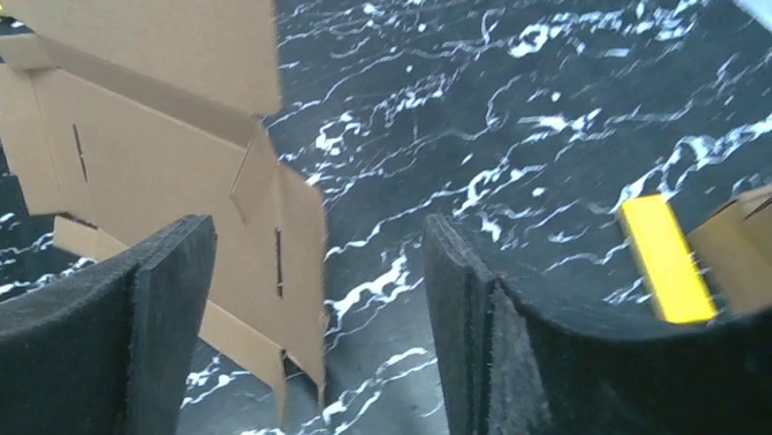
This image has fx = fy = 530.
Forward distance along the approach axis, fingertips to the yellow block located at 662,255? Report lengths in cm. about 9.4 centimetres
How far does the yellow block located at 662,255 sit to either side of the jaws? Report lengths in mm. right by 228 millimetres
